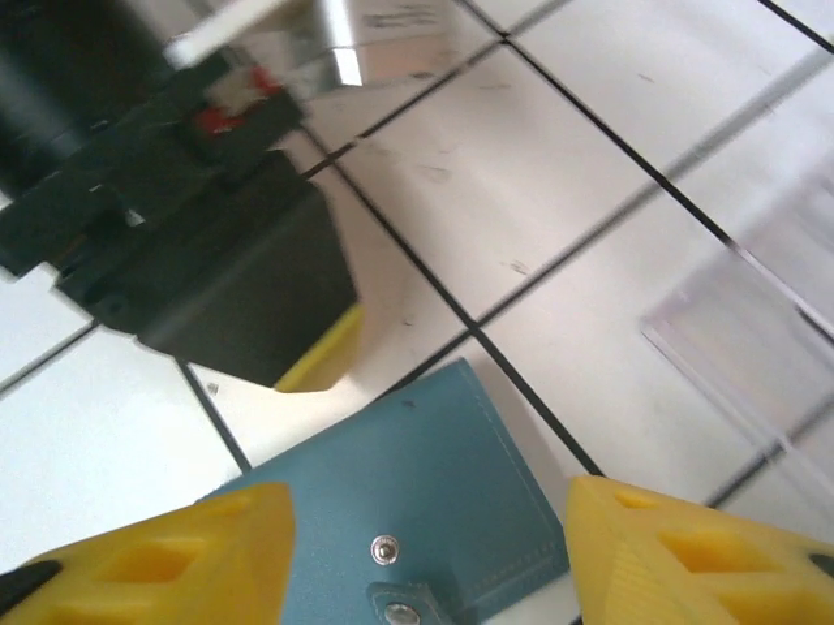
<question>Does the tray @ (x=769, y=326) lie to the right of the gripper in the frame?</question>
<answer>Yes</answer>
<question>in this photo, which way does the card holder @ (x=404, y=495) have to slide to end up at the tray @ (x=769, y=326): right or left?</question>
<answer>right</answer>
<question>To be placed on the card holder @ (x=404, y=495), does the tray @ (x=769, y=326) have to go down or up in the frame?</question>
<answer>down</answer>
